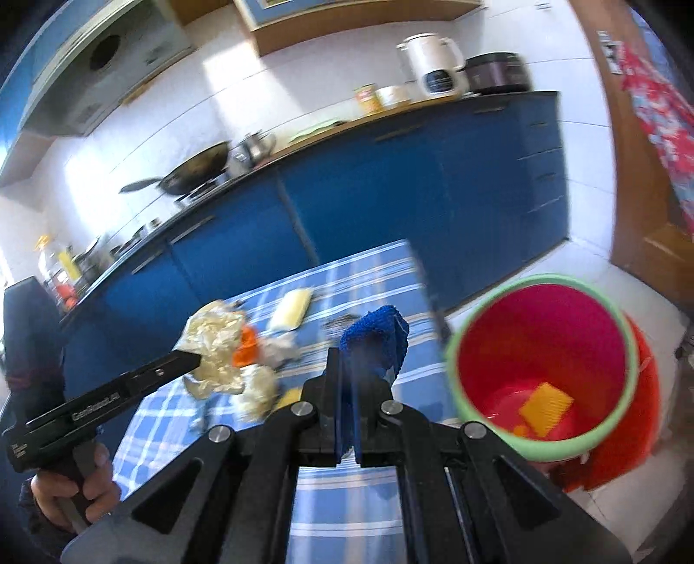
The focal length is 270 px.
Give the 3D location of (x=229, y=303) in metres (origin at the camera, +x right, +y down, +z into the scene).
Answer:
(-0.259, 0.036, 0.558)

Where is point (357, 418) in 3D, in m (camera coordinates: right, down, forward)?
(0.004, 0.041, 0.077)

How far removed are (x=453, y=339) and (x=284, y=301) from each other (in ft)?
0.91

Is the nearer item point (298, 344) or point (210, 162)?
point (298, 344)

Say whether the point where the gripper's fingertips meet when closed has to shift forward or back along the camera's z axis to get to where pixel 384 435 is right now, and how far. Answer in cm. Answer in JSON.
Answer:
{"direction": "back", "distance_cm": 5.8}

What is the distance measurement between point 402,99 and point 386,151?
384 mm

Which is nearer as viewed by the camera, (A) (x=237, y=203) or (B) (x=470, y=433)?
(B) (x=470, y=433)

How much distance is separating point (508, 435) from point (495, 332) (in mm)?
197

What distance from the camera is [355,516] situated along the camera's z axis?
157 millimetres

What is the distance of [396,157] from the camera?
700 millimetres

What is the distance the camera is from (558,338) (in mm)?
308

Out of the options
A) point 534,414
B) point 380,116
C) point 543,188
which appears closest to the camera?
point 534,414

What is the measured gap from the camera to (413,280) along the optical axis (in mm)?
394

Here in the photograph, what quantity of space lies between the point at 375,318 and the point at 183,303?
0.82m

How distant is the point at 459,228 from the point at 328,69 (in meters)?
0.93

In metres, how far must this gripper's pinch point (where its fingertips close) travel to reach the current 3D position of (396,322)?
0.03

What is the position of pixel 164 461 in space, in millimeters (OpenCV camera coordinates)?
(-256, 246, 251)

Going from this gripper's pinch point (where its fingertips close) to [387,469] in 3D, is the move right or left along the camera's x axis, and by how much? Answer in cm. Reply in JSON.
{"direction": "right", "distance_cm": 3.5}

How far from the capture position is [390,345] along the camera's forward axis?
128mm

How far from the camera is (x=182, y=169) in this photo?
2.249ft

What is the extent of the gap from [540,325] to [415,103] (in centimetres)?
67.3

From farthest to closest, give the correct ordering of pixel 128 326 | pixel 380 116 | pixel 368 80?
1. pixel 368 80
2. pixel 128 326
3. pixel 380 116

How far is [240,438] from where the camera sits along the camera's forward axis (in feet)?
0.22

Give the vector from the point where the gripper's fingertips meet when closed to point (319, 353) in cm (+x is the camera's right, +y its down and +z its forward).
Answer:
(-3.4, 5.0, 21.2)

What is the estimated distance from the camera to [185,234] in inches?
25.85

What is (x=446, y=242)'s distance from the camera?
34.23 inches

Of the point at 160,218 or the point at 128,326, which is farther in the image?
the point at 160,218
